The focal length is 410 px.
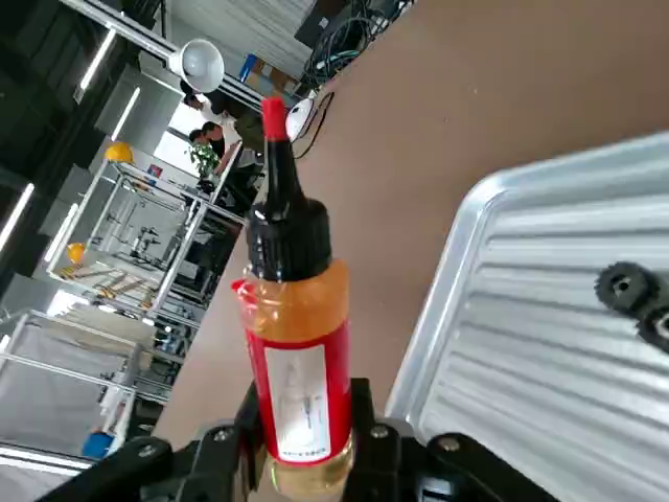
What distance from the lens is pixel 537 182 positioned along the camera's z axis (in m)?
0.246

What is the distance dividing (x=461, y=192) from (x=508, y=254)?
91 millimetres

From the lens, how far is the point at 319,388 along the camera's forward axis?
0.371 feet

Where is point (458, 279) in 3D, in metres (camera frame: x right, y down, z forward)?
(0.083, 0.018, 0.273)

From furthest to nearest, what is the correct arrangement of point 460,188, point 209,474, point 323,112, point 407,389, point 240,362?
point 323,112
point 240,362
point 460,188
point 407,389
point 209,474

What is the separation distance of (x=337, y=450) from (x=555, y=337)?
0.130 meters

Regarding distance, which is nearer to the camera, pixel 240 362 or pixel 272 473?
pixel 272 473

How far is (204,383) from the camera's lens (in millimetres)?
825

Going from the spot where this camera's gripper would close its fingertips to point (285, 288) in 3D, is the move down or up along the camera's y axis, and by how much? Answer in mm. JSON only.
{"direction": "up", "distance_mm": 46}

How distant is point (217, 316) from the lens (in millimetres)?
1001

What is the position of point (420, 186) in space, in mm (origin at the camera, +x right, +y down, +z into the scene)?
(81, -63, 386)

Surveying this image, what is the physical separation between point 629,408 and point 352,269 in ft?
0.992

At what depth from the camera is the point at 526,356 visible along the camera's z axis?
20.7 cm

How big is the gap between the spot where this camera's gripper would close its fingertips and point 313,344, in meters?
0.058

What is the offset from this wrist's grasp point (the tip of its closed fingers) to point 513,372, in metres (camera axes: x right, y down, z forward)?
(0.101, 0.008, 0.053)

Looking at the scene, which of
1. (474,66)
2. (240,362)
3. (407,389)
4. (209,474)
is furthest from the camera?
(240,362)

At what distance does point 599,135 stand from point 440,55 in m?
0.300

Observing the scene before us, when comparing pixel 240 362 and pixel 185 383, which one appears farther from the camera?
pixel 185 383

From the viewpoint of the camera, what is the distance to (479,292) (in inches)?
10.05

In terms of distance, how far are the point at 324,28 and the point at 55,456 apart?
1.349 m

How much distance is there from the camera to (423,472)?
9.9 centimetres

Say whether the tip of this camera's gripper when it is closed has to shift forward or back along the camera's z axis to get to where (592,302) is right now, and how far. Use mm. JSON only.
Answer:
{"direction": "forward", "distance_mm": 32}

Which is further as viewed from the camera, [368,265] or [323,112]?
[323,112]

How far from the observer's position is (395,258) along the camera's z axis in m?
0.370

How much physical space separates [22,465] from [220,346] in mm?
669

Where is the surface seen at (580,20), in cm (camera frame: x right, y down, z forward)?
(17.4, -16.5, 28.6)

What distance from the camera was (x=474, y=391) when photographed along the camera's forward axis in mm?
226
